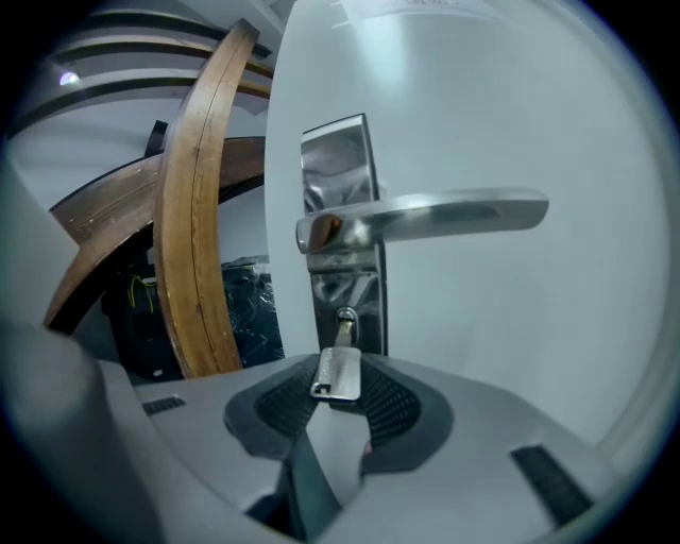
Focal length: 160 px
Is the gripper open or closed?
The gripper is closed on the key.

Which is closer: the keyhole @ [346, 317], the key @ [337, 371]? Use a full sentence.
Of the keyhole @ [346, 317] and the key @ [337, 371], the shallower in depth is the key.

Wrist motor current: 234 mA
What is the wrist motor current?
234 mA

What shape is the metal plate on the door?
A tall, narrow rectangle

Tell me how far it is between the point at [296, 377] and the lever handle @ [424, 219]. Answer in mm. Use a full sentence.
The real-world distance between the point at [296, 377] and the lever handle @ [424, 219] is approximately 100 millimeters.

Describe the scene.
A gripper reaches toward a pale door with a shiny metal handle, holding a key at the lock below it. To the left, there are wooden beams and some dark items, some of them under clear plastic. The wide lens makes straight edges look curved.

